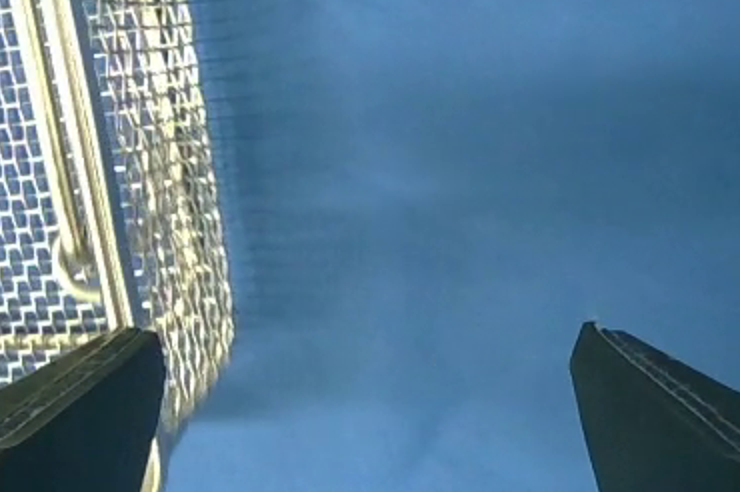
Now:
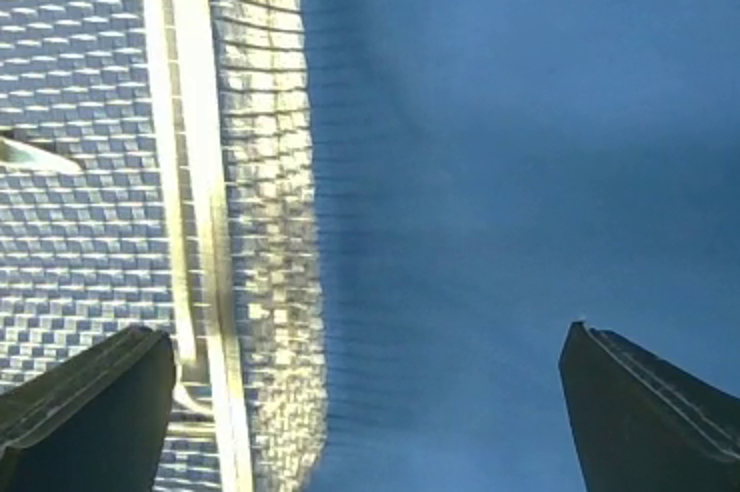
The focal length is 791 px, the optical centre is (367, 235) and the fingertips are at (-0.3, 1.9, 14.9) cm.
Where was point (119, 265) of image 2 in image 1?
[1, 172]
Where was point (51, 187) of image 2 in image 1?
out of view
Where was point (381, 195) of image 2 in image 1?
[271, 72]
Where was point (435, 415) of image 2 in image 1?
[347, 304]
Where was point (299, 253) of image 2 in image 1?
[189, 140]
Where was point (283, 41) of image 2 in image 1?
out of view
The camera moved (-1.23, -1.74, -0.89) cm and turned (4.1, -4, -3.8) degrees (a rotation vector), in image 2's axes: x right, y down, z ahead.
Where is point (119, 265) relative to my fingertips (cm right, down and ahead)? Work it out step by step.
Same point in image 1: (1, 172)
Lens distortion: small
Without the rotation = (1, 172) rotated by (-4.1, 4, 3.8) degrees = (70, 208)
Disparity in y = 208 - 265 = -57 px
Pixels from centre = 208 - 235 = -27 px
Depth = (focal length * move down - pixels from centre * move ahead) / disparity = (791 * (-1.74) - (-27) * (-0.89)) / (-57) = (-1376.34 - 24.03) / (-57) = -1400.37 / (-57) = 24.6 cm
Right of the camera = (x - centre x) * depth / focal length = (119 - 367) * 24.6 / 791 = -7.7 cm
Down from the camera = (y - centre y) * depth / focal length = (265 - 235) * 24.6 / 791 = 0.9 cm
Offset = (right, down, depth) - fingertips = (-7.7, 0.9, 24.6) - (-0.3, 1.9, 14.9) = (-7.4, -1.0, 9.7) cm
Between the fingers? no
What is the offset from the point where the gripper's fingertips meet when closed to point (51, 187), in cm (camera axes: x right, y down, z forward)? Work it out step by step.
Same point in image 1: out of view, so can't triangulate
Depth ≈ 25.1 cm
Right of the camera = (x - centre x) * depth / focal length = (51 - 367) * 25.1 / 791 = -10.0 cm
Down from the camera = (y - centre y) * depth / focal length = (187 - 235) * 25.1 / 791 = -1.5 cm
Offset = (right, down, depth) - fingertips = (-10.0, -1.5, 25.1) - (-0.3, 1.9, 14.9) = (-9.7, -3.4, 10.2) cm
Between the fingers? no
